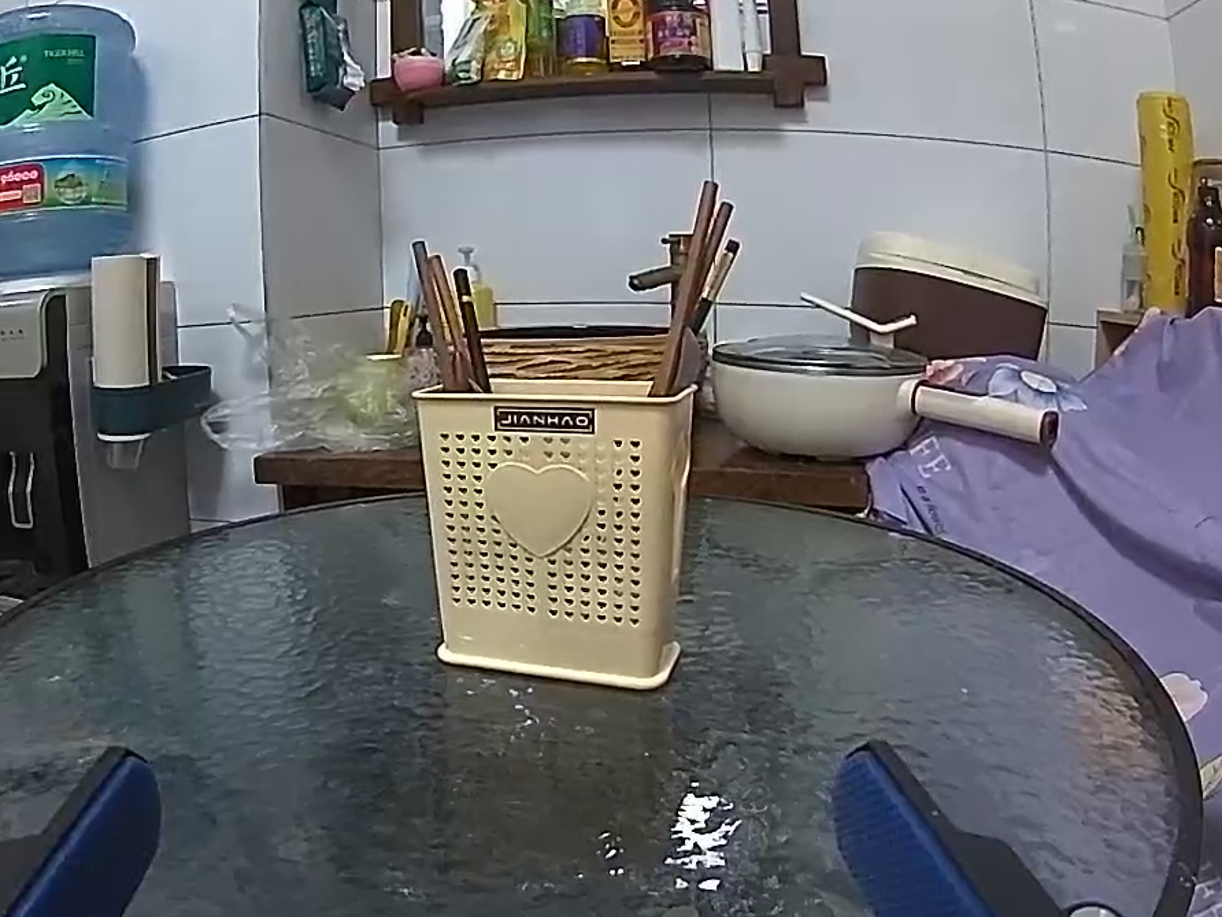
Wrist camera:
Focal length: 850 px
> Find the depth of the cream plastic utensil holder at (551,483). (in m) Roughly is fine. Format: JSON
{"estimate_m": 0.43}
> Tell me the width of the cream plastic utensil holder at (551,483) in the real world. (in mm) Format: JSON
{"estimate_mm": 134}
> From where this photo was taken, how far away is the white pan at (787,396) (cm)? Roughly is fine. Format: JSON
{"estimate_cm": 93}
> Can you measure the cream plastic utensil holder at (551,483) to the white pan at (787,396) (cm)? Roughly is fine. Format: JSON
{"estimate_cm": 60}
